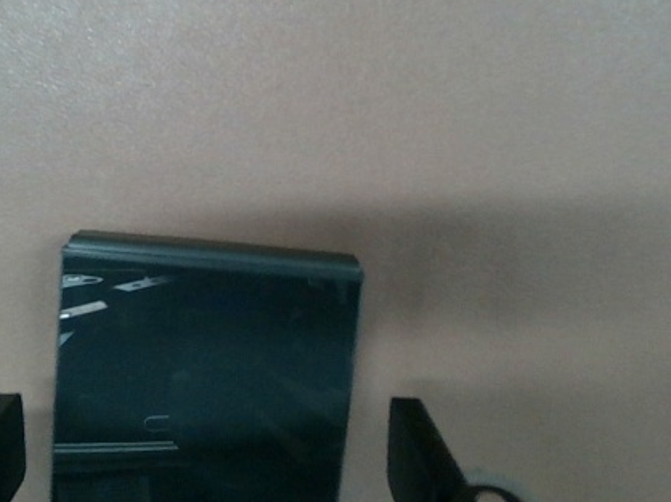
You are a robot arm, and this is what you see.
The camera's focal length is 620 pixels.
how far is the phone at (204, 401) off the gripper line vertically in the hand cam 0.008 meters up.
